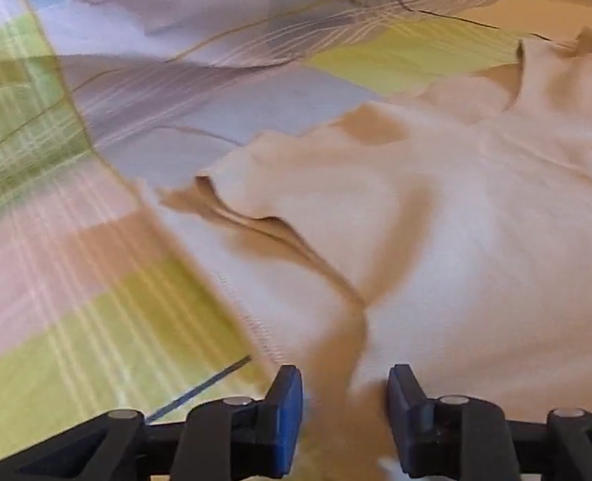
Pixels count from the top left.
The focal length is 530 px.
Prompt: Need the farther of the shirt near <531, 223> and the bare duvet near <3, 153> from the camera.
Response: The bare duvet

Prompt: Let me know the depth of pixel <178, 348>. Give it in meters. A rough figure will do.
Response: Around 0.20 meters

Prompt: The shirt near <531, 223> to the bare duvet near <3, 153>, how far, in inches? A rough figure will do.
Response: Around 12 inches

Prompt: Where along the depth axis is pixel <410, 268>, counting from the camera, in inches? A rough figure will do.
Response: Around 8 inches

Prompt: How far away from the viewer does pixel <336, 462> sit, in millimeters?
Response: Around 150 millimeters

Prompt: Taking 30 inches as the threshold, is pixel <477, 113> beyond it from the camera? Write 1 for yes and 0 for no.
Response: 0

